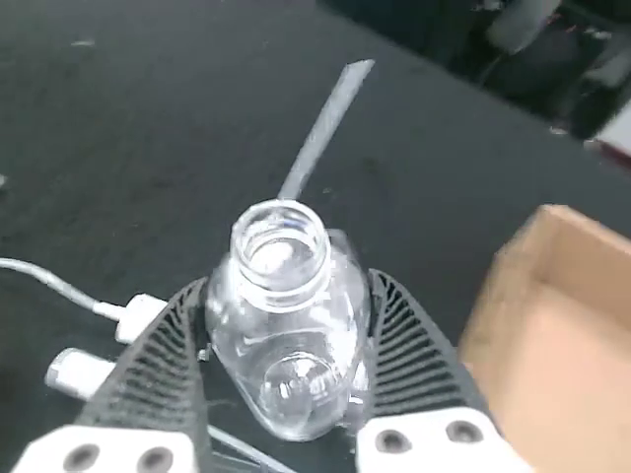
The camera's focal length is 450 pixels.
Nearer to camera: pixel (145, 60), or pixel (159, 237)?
Pixel (159, 237)
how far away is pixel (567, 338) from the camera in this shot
10.8 inches
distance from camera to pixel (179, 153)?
12.0 inches
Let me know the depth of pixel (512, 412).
9.4 inches
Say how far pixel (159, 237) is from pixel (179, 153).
2.8 inches
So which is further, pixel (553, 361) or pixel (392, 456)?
Pixel (553, 361)
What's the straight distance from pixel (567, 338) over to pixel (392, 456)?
9.7 inches
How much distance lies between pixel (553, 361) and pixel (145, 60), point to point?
14.3 inches
